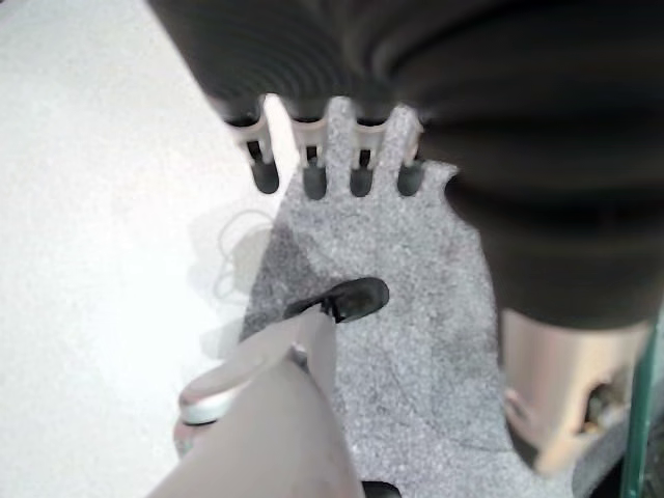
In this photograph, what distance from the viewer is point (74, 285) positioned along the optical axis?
0.565 metres

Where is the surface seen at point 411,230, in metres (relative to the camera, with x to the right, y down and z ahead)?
(0.132, -0.065, 0.594)

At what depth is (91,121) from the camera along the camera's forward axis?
0.571 m

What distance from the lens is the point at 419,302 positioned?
596 millimetres

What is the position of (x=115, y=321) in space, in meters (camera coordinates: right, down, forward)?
(-0.396, 0.098, 0.568)

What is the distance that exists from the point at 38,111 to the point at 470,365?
909 millimetres

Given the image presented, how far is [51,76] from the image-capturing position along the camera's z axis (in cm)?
56.9

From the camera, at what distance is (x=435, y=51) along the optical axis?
0.141ft

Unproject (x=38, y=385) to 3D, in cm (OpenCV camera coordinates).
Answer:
(-52.9, 21.1, 55.9)

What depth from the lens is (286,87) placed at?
6.7 centimetres

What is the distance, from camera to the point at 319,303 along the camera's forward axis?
1.759 ft

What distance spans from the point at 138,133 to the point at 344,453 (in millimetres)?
636

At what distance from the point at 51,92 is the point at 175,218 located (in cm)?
31.7

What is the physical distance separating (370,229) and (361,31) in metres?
0.549

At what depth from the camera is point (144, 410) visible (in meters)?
0.568

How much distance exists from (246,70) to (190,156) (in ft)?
1.950

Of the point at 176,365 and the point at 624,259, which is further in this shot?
the point at 176,365

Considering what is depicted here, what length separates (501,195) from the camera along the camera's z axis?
0.053m

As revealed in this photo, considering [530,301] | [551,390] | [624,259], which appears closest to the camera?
[624,259]

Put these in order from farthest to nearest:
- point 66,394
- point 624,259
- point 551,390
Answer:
point 66,394 > point 551,390 > point 624,259

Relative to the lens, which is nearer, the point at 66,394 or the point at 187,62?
the point at 187,62

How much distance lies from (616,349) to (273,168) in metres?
0.161

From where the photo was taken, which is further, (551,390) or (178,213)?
(178,213)
